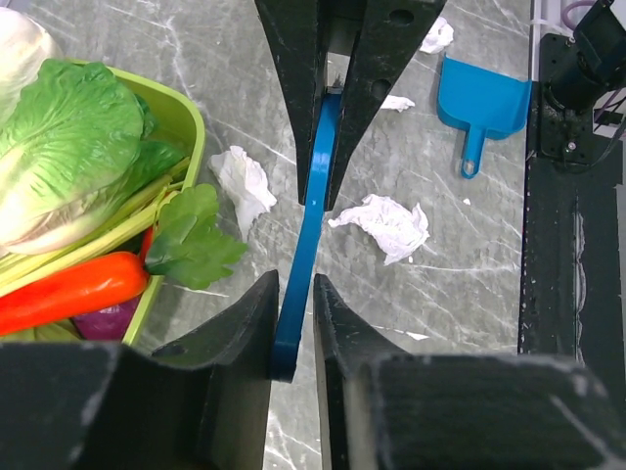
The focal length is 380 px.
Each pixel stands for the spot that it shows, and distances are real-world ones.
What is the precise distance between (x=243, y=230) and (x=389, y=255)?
168mm

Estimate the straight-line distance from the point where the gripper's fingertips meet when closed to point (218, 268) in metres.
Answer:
0.227

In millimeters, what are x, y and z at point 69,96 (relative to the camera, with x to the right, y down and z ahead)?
(-197, -115, 309)

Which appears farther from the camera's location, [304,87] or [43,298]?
[43,298]

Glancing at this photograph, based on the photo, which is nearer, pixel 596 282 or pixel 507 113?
pixel 596 282

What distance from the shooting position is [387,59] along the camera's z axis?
0.129m

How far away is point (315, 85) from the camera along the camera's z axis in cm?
14.6

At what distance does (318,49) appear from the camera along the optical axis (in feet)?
0.435

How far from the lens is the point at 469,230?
1.522ft

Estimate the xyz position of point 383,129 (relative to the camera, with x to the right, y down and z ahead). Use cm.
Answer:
(9.4, -14.0, 49.6)

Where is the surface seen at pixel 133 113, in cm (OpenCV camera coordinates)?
(-14.9, -10.4, 31.9)

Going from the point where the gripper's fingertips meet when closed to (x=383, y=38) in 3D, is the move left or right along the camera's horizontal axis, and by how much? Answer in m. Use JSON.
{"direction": "right", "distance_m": 0.029}

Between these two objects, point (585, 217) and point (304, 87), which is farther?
point (585, 217)

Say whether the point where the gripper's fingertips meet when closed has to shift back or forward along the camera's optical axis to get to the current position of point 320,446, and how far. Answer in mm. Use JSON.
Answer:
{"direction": "back", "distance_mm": 73}

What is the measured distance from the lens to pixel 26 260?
1.115ft

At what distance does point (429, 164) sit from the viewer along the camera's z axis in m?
0.486

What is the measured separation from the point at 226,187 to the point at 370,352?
402 mm

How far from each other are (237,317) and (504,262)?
1.434ft

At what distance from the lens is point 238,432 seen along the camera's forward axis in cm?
6.9

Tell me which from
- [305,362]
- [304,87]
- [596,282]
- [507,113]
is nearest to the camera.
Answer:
[304,87]

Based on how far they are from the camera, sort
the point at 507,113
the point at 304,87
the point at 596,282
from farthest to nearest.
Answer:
1. the point at 507,113
2. the point at 596,282
3. the point at 304,87

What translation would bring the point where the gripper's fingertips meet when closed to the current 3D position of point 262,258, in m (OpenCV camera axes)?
(-0.051, 0.006, 0.292)

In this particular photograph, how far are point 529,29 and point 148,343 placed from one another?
2.179 ft

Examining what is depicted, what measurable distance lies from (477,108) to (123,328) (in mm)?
498

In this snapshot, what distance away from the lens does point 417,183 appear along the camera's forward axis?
47.7 centimetres

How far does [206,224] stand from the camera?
1.199 feet

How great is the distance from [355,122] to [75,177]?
0.253 meters
